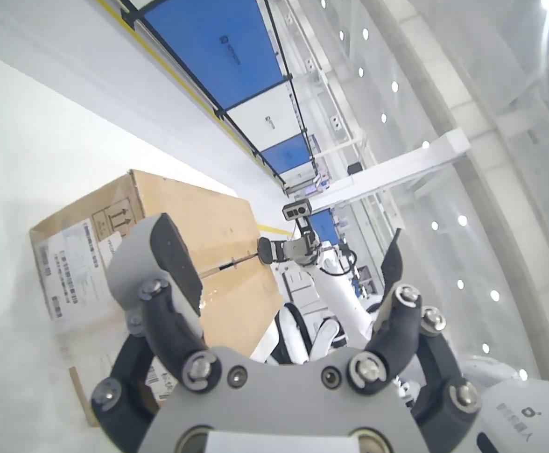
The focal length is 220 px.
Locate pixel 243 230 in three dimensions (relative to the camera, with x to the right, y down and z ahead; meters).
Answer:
(-0.059, 0.006, 0.431)

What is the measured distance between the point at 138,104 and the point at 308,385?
2040mm

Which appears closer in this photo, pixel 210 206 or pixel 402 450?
pixel 402 450

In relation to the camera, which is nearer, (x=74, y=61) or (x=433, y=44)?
(x=74, y=61)

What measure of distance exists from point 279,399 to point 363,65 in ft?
24.296

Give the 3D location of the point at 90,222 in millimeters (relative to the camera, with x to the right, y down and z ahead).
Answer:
(-189, -4, 230)

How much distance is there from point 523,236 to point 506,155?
151.2cm

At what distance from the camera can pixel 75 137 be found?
34.2 centimetres

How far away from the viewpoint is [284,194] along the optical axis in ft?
19.155

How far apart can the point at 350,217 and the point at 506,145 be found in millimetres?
3988

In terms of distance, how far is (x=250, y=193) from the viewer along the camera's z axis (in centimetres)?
332.3

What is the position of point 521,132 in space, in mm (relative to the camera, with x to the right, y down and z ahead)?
(4089, -1548, 3145)

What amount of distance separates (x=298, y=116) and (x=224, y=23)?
180.9 cm

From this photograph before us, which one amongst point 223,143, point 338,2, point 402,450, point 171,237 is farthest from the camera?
point 338,2

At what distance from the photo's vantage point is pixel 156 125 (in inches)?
67.52

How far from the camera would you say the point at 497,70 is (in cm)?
303.6

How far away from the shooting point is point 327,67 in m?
5.972

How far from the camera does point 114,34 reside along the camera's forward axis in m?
1.542

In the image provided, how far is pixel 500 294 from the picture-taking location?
4.446 meters

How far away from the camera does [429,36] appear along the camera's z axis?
13.086 ft

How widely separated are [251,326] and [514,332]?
697.9 centimetres

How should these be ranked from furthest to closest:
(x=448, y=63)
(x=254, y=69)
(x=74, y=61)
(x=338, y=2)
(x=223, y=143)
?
(x=338, y=2), (x=448, y=63), (x=223, y=143), (x=254, y=69), (x=74, y=61)
